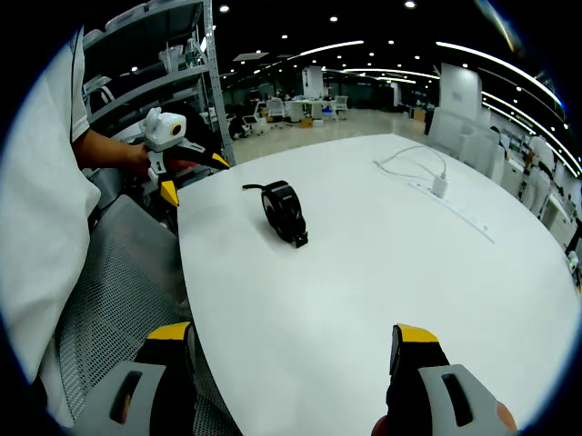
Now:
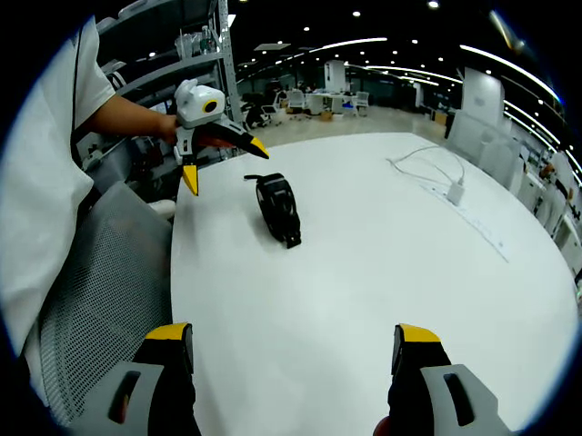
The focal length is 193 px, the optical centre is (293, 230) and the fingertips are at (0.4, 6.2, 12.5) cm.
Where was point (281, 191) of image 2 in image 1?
[288, 196]
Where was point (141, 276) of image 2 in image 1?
[154, 288]
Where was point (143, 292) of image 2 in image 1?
[159, 303]
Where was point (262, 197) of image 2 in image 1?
[270, 203]
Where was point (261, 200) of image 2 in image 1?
[268, 205]
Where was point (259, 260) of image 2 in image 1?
[269, 260]
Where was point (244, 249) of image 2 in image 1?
[253, 251]
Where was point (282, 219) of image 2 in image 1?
[289, 222]
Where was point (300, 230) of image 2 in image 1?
[306, 231]
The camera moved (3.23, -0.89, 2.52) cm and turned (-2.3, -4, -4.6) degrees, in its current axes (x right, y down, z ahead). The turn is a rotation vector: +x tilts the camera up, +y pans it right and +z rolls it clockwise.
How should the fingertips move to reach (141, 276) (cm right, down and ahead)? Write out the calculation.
In image 1: (154, 288)
Lens distortion: too large to triangulate
Estimated depth ≈ 22.0 cm
Right of the camera ≈ -23.2 cm
Down from the camera ≈ 7.0 cm
From the fingertips = (right, down, depth) - fingertips = (-23.2, 7.0, 22.0) - (0.4, 6.2, 12.5) = (-23.6, 0.8, 9.5) cm
Would closing now pinch that exact spot? no
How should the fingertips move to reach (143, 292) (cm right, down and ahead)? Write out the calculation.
In image 1: (159, 303)
Lens distortion: too large to triangulate
Estimated depth ≈ 20.8 cm
Right of the camera ≈ -22.0 cm
Down from the camera ≈ 9.0 cm
From the fingertips = (right, down, depth) - fingertips = (-22.0, 9.0, 20.8) - (0.4, 6.2, 12.5) = (-22.4, 2.8, 8.3) cm
Would closing now pinch that exact spot? no
